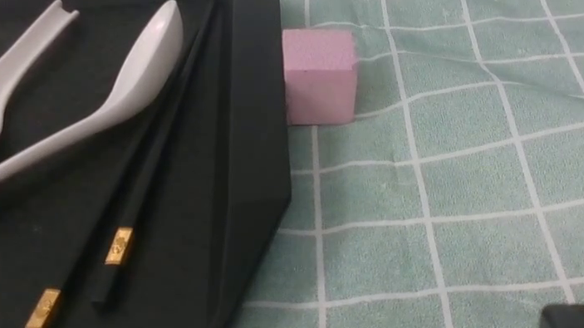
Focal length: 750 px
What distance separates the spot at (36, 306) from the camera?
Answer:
322 millimetres
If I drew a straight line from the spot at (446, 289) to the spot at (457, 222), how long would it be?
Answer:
40 millimetres
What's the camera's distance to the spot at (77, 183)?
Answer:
376 millimetres
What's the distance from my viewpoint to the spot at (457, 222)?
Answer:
339 millimetres
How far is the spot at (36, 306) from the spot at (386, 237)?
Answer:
151 millimetres
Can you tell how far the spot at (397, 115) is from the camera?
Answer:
401 millimetres
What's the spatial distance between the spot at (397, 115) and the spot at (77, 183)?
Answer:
166 millimetres
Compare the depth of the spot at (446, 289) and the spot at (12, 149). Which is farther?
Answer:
The spot at (12, 149)
